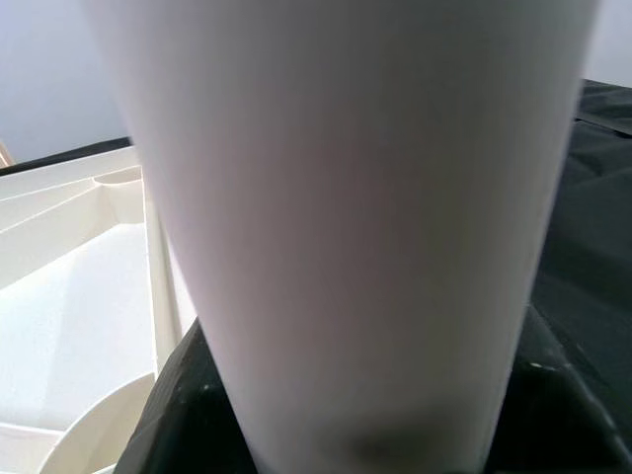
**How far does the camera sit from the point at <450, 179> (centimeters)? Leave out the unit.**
4.6

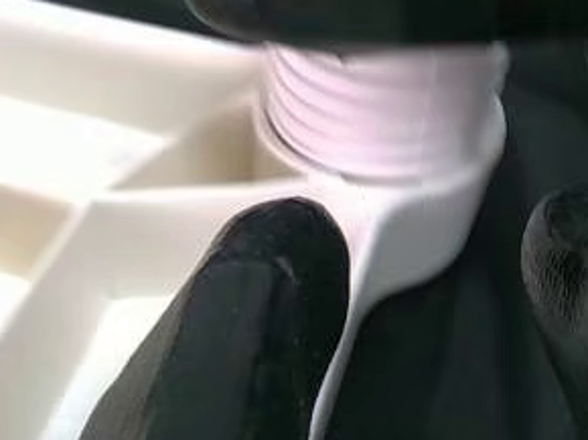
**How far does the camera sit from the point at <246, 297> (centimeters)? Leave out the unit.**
7.3

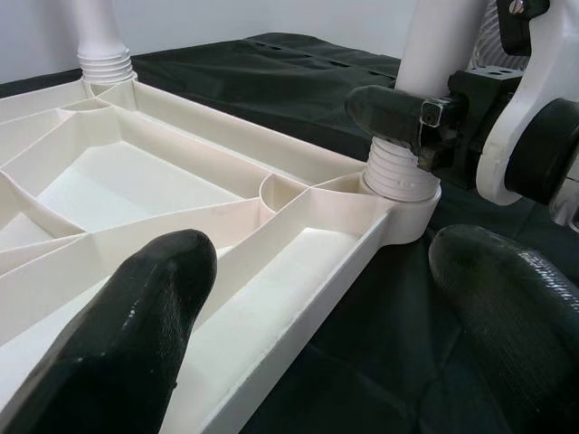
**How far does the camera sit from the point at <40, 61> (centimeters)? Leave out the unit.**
46.3

